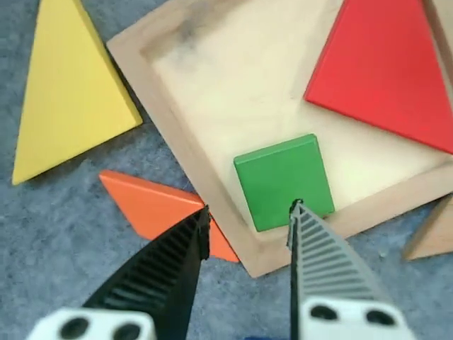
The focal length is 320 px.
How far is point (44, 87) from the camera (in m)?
0.134
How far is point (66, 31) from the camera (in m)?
0.127
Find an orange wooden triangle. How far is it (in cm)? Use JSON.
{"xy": [152, 205], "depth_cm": 14.6}
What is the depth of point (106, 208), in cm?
15.8
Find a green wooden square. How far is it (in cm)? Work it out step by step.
Location: (283, 180)
Opposite edges: (245, 195), (325, 172)
Size in pixels = √((325 - 245)² + (195 - 172)²) = 83 px
Actual size ≈ 3.5 cm
Distance = focal length · actual size / size in pixels = 320 · 3.5 / 83 = 13.5 cm
